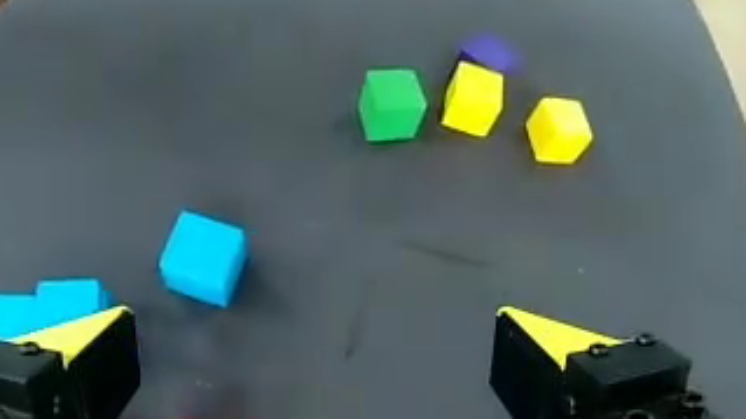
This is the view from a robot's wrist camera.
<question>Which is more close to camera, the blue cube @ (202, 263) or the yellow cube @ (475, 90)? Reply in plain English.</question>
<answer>Between the blue cube @ (202, 263) and the yellow cube @ (475, 90), the one more in the foreground is the blue cube.</answer>
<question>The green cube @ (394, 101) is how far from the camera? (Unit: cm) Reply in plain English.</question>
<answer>The depth of the green cube @ (394, 101) is 27.7 centimetres.</answer>
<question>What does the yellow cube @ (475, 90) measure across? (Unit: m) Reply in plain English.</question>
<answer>A grasp on the yellow cube @ (475, 90) requires a jaw opening of about 0.035 metres.</answer>
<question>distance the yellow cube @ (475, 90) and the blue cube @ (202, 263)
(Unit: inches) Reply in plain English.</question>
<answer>Straight-line distance, the yellow cube @ (475, 90) to the blue cube @ (202, 263): 7.4 inches.</answer>
